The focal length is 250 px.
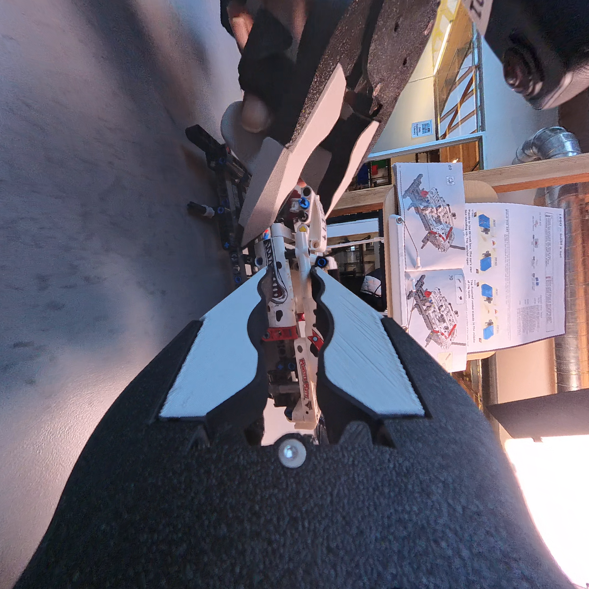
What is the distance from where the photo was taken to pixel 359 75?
0.12 m

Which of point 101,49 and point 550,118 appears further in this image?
point 550,118

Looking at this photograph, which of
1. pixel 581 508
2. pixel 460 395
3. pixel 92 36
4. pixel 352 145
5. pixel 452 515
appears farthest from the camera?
pixel 581 508

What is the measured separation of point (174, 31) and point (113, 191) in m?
0.12

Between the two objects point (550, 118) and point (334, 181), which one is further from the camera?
point (550, 118)

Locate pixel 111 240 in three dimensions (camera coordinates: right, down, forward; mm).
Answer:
(-80, -24, 107)

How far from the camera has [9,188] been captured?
3.04 inches

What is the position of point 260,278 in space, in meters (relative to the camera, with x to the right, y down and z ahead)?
(-0.017, -0.008, 0.123)

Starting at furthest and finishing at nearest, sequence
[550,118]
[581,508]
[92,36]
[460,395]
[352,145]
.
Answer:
[550,118] > [581,508] > [352,145] > [92,36] > [460,395]

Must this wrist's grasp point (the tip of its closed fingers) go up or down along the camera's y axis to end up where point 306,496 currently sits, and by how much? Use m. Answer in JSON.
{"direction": "down", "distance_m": 0.052}

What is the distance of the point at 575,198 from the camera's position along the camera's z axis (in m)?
2.33

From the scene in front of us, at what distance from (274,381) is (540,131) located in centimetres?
394.0

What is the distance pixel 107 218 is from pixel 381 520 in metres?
0.14

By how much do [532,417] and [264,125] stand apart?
687 mm

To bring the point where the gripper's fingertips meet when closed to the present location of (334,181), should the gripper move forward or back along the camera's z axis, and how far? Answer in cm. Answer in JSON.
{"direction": "forward", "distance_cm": 3.6}

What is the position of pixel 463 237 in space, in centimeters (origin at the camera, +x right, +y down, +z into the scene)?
(31.7, -10.7, 46.2)

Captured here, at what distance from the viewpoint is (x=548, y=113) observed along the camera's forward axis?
2996 millimetres

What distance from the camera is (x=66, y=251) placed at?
91mm

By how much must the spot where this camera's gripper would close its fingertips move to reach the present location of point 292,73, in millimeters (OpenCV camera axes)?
(-1, -80, -47)

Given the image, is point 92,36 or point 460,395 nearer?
point 460,395

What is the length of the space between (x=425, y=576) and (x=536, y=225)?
706 millimetres

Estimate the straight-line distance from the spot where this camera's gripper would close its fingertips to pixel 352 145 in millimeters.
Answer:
96

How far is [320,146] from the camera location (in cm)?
18.4

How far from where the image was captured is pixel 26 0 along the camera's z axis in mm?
84

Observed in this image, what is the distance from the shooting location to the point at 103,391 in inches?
3.98

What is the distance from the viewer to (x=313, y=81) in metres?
0.10

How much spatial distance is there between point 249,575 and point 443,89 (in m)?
5.41
